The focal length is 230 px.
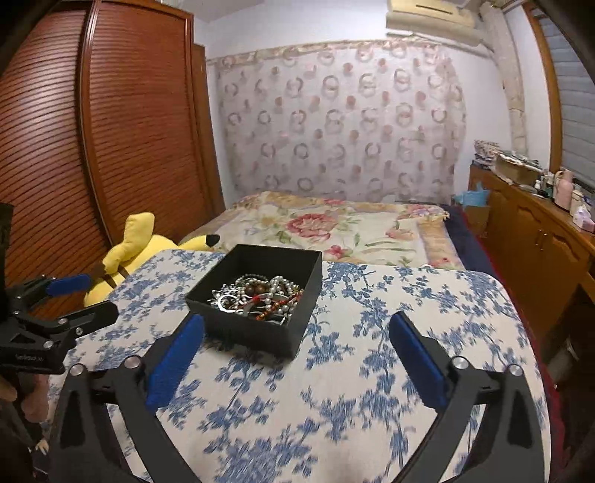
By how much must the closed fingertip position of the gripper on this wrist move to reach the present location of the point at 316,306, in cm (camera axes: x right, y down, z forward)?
(2.5, 3.4, 15.6)

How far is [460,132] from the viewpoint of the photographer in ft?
4.67

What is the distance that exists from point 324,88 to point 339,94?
0.14 m

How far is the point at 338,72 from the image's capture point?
59.25 inches

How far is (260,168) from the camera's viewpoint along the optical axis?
84.27 inches

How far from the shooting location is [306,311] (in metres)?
0.25

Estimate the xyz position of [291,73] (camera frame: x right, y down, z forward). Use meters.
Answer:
(-0.042, -1.579, 1.598)

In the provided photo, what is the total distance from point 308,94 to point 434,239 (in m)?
1.61

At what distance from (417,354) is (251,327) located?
16.5 cm

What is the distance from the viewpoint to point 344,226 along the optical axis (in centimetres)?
112.4

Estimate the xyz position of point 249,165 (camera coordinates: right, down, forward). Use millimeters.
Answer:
(-471, -849, 2153)

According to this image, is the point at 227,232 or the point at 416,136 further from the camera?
the point at 416,136

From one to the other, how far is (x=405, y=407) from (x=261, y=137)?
2.23 meters

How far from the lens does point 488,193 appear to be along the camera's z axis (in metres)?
1.27

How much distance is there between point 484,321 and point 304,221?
105.0 centimetres

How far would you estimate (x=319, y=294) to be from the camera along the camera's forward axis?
0.30 meters

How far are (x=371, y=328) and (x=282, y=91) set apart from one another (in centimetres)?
212.1

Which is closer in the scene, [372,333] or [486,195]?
[372,333]

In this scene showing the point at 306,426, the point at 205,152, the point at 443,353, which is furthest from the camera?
the point at 205,152

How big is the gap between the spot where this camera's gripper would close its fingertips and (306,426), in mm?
118

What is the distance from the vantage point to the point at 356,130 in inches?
68.68

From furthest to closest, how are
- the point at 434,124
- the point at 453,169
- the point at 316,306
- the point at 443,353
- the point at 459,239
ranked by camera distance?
the point at 453,169, the point at 434,124, the point at 459,239, the point at 316,306, the point at 443,353

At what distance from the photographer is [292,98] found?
1722 millimetres

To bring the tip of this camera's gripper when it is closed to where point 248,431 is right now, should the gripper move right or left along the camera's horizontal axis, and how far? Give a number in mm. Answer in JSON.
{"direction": "left", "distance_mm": 43}

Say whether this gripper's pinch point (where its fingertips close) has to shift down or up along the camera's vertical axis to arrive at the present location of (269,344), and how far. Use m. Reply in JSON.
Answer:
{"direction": "down", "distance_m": 0.058}

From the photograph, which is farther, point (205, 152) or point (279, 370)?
point (205, 152)

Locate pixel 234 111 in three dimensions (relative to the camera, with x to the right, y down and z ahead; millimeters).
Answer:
(-604, -1361, 1880)
